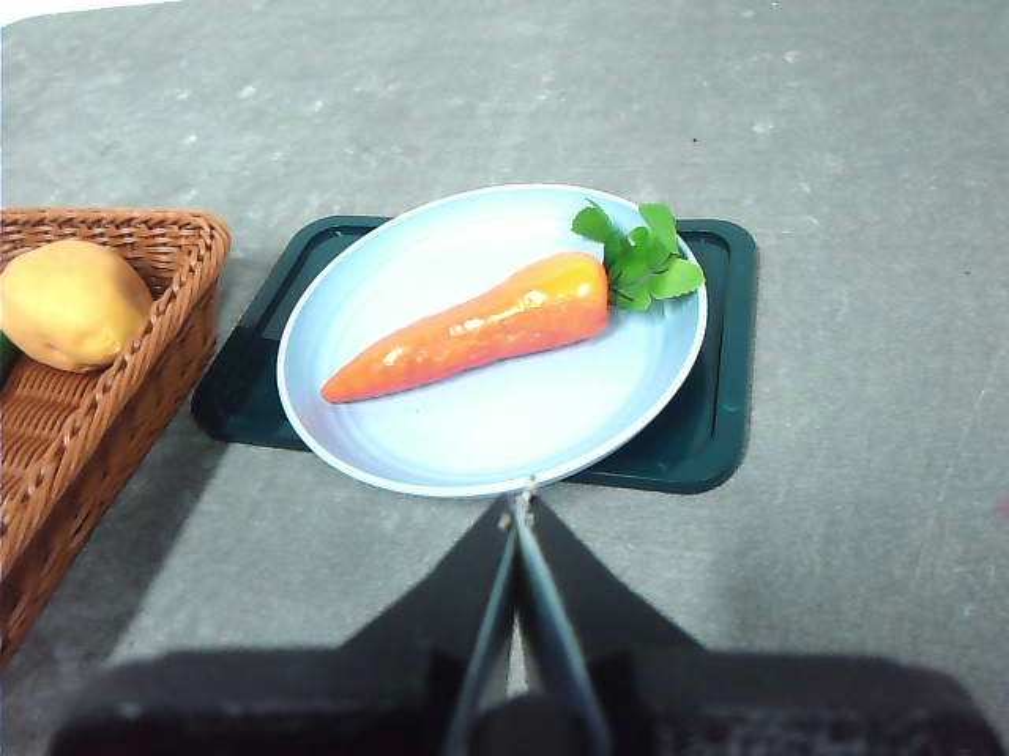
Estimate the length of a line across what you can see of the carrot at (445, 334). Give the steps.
True size ≈ 12.6 cm
Endpoints: (339, 368), (607, 285)
Size in pixels = √((607 - 339)² + (368 - 285)²) = 281 px
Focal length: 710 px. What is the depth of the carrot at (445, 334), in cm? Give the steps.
Distance = focal length · true size / size in pixels = 710 · 12.6 / 281 = 31.8 cm
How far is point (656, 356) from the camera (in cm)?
31.7
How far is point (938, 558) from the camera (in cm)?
25.2
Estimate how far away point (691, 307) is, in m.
0.311
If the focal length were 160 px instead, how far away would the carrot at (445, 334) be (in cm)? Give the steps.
Distance = focal length · true size / size in pixels = 160 · 12.6 / 281 = 7.2 cm
